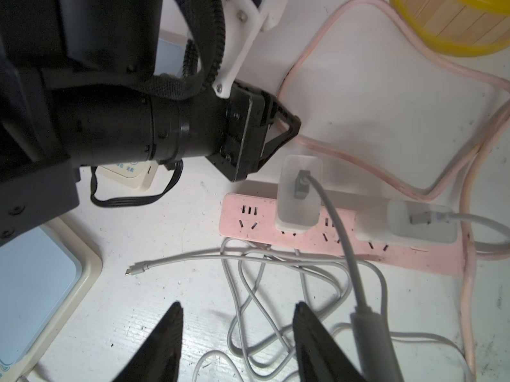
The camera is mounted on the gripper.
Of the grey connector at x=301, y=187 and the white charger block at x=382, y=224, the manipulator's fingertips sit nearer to the grey connector.
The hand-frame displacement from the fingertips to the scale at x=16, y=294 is 10 inches to the left, 5 inches down and 4 inches forward.
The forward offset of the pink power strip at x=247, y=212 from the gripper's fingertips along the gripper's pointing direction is 5 inches.
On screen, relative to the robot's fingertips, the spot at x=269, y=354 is lower.
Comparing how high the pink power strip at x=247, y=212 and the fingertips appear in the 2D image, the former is higher.
